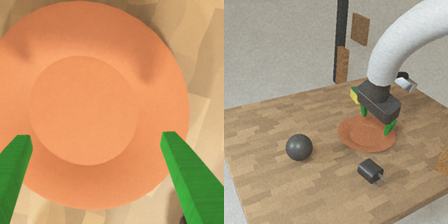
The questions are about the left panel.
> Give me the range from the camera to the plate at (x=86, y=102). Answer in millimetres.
Roughly 174 millimetres from the viewpoint.
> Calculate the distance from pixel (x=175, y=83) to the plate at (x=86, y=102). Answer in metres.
The distance is about 0.069 metres.
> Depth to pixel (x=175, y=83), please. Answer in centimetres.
About 15.0 centimetres from the camera.
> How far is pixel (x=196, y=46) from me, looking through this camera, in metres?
It's roughly 0.156 metres from the lens.
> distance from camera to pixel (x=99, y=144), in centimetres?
I'd estimate 18.1 centimetres.
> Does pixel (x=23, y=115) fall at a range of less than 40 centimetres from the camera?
yep
